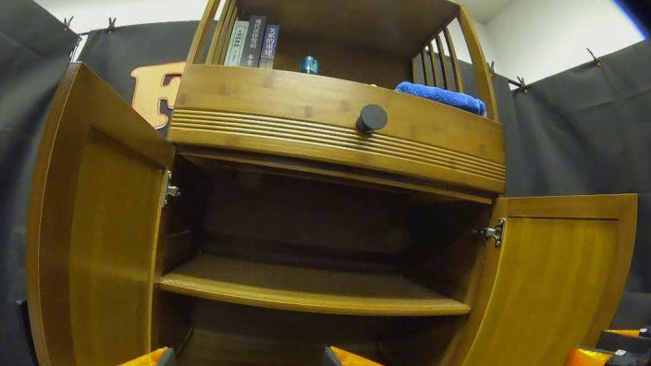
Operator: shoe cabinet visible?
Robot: yes
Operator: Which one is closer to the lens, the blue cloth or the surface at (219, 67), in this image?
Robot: the surface at (219, 67)
